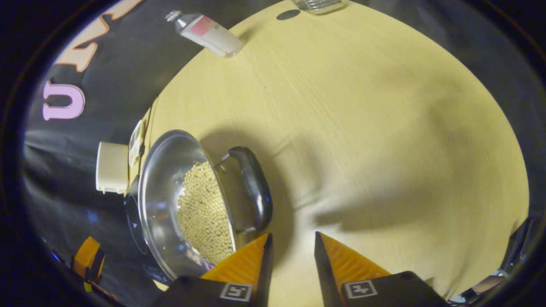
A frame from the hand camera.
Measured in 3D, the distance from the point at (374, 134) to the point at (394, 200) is 3.1 inches.
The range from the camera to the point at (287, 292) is 6.6 inches.
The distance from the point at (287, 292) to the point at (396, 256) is 6.1 inches.
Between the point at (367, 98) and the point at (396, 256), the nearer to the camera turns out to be the point at (396, 256).
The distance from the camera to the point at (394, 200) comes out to 5.3 inches.
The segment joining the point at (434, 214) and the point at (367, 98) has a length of 6.2 inches.
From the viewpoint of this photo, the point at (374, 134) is 6.2 inches away.
